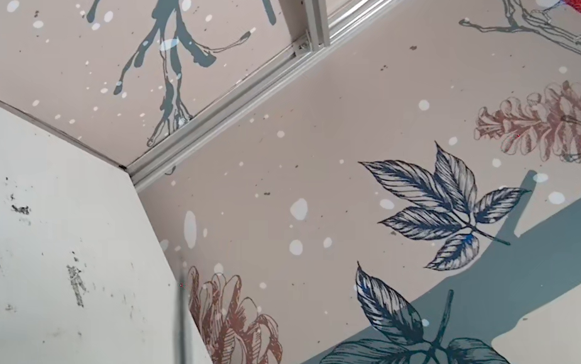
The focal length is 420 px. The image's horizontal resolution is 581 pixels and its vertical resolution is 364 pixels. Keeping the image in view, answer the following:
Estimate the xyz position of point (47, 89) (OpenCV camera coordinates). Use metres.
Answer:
(-0.332, -0.121, 0.523)

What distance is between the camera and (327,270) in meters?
0.726

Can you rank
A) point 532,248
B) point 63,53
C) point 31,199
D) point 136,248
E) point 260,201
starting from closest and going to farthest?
point 31,199, point 63,53, point 136,248, point 532,248, point 260,201

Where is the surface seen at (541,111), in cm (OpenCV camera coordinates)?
(34.8, -9.5, 72.8)

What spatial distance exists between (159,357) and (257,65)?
502mm

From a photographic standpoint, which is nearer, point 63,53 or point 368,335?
point 63,53

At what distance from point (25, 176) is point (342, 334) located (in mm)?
518

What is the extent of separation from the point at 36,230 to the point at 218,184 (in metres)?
0.423

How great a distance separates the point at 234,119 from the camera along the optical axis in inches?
31.93

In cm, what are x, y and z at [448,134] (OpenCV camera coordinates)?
(23.1, -6.9, 74.2)

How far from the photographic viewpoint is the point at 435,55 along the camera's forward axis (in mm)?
775

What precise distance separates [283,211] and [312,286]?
0.412 ft

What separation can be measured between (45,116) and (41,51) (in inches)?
4.42

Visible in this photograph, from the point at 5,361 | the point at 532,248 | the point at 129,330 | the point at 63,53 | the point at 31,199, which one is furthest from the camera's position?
the point at 532,248

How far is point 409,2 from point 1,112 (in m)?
0.680

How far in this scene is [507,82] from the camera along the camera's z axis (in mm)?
746

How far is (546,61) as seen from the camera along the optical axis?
744mm

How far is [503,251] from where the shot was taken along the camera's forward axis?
0.694m

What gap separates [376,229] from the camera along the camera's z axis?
2.385ft

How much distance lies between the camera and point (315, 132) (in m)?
0.780

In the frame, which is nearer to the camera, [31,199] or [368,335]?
[31,199]

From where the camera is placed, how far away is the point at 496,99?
0.742 metres

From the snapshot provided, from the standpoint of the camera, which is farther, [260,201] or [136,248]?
[260,201]
